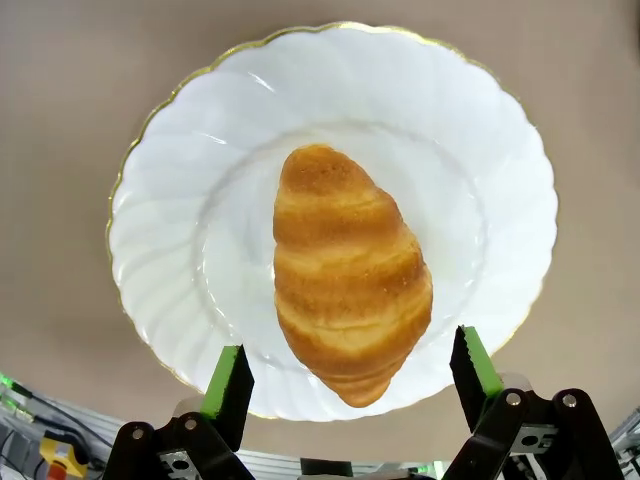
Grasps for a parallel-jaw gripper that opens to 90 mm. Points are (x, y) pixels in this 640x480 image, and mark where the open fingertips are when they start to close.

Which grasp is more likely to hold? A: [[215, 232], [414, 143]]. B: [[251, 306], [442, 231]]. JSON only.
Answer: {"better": "B", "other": "slips"}

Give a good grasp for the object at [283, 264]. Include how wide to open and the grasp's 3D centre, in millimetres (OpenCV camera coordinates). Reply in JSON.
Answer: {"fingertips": [[270, 329], [449, 254]], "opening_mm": 90, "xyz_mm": [17, 22, 161]}

